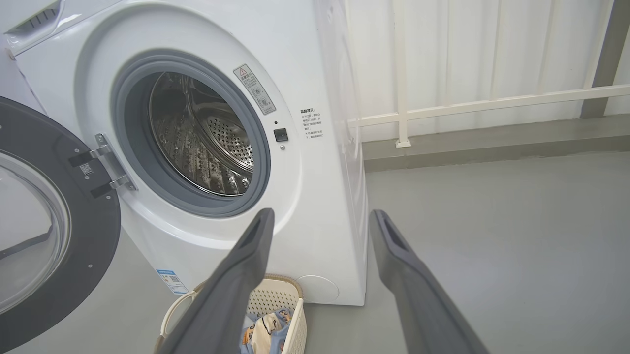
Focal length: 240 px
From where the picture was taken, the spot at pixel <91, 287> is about 47cm away.
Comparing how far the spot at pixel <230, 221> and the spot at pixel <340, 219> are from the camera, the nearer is the spot at pixel <340, 219>.
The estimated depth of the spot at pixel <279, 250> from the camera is 51cm.
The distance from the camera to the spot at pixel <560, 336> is 42cm.
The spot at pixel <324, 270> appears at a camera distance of 51cm.
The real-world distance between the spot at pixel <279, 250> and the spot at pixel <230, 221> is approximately 13cm.
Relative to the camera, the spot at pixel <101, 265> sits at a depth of 48cm.
